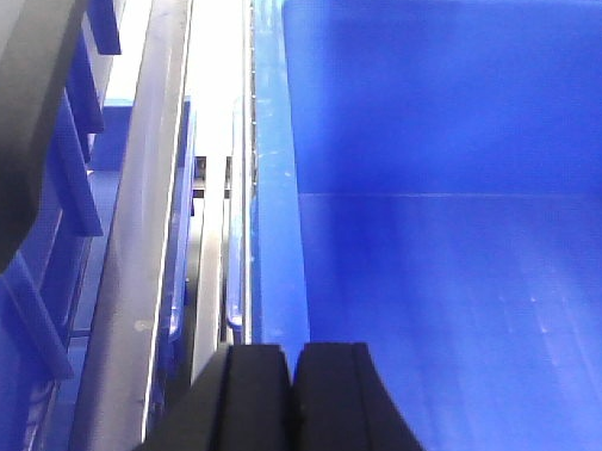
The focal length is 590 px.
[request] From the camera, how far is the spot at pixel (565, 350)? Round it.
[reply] About 38 cm.
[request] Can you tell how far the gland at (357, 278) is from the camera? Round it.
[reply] I can't tell, because I don't see any gland.
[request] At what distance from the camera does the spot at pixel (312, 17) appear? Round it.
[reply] About 33 cm.
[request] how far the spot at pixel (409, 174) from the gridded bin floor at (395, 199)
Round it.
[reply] I can't spot any gridded bin floor.
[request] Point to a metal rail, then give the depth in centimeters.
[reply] (146, 191), 39 cm
